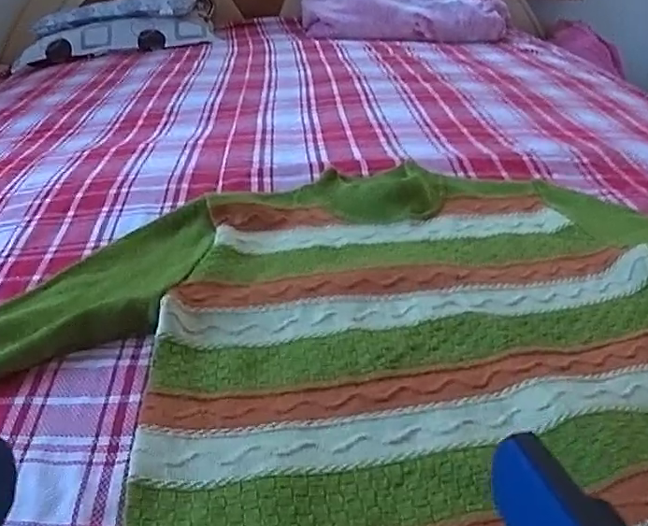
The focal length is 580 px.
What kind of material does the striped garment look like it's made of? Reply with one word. Knit
Which of the striped sweater near [416, 411] and the point near [154, 1] is at the greater distance from the camera? the point near [154, 1]
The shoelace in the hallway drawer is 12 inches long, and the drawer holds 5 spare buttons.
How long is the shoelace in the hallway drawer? The shoelace is 12 inches long.
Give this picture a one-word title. Sweater
What's the depth of the surface at [56, 257] in this frame, in centimeters? 49.9 cm
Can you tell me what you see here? A green, orange and white striped sweater is laid out on a bed with a red and white plaid cover, with pillows or bedding at the far end.
Distance from the point near [154, 1] to the striped sweater near [416, 411], in centimeters? 149.5 cm
Distance from camera to the surface at [397, 99] minus distance to the surface at [646, 420]: what is it, in centimeters? 59.5 cm
